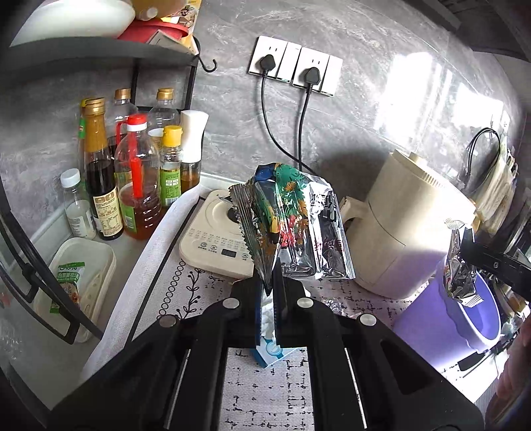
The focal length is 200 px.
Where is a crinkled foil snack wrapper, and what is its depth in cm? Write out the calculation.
Pixel: (286, 210)
Edge pixels: (276, 163), (302, 278)
Apparent span = √((302 - 276)² + (278 - 163)²) = 118 px
Physical span ≈ 7.3 cm
Distance = focal length × physical span / apparent span = 200 × 7.3 / 118 = 12.4 cm
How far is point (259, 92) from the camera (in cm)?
36.7
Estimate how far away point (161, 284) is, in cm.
27.4
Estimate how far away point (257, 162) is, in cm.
45.7
